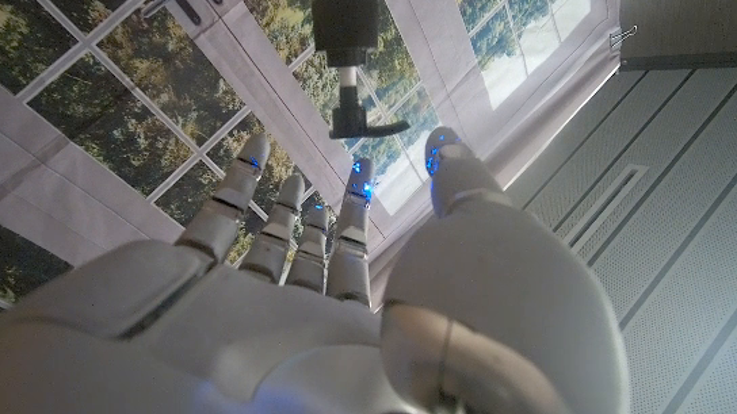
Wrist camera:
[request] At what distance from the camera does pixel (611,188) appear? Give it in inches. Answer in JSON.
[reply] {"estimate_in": 57.8}
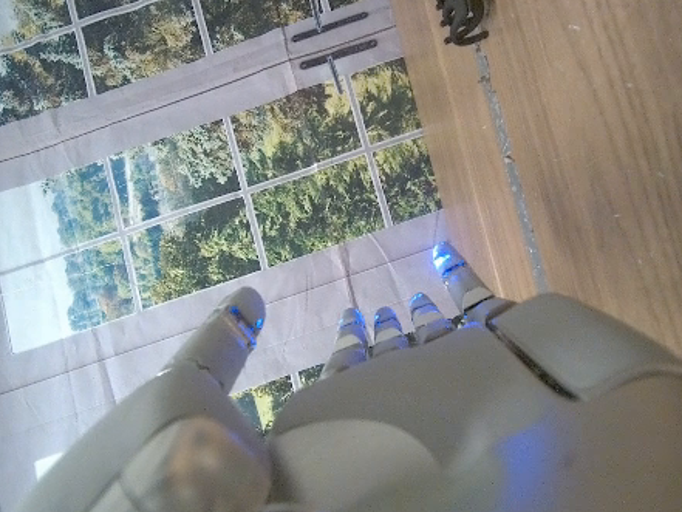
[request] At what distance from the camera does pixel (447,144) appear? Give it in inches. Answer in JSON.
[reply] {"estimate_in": 15.9}
